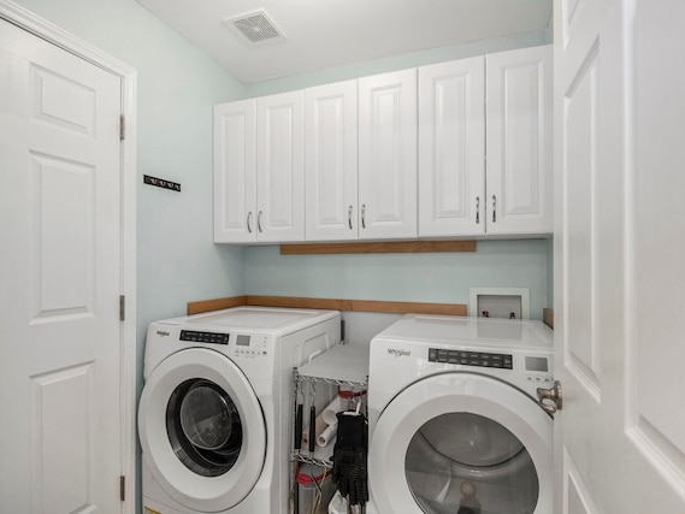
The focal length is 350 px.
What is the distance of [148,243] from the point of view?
70.7 inches

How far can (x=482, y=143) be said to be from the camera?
63.1 inches

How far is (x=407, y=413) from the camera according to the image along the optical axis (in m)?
1.21

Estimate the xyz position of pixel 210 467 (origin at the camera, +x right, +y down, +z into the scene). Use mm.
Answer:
(-611, 976, 1625)

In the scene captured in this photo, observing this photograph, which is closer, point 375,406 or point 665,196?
point 665,196

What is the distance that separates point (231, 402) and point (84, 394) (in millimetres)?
602

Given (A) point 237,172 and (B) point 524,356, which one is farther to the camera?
(A) point 237,172

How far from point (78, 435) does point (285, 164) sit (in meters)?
1.58

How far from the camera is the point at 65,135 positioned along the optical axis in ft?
4.70

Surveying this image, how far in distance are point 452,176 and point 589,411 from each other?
48.4 inches

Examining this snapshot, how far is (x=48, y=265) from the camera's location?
139cm

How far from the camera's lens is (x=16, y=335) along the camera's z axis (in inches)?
50.8

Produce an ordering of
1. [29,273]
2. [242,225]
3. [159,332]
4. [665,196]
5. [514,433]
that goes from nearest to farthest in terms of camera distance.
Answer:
[665,196] < [514,433] < [29,273] < [159,332] < [242,225]

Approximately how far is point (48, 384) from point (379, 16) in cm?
223

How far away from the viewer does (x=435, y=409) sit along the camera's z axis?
1.20m

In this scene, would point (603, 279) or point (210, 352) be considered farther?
point (210, 352)

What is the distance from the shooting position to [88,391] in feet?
4.98

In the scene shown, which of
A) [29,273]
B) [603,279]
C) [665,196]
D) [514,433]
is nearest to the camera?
[665,196]

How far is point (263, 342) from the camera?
144cm

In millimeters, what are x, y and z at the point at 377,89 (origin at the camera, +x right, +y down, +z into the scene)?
(185, -873, 1792)

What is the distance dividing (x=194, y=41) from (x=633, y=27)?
2.20 m

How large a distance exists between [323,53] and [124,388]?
6.93ft

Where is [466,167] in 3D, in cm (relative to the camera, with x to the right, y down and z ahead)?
(60, -43, 164)
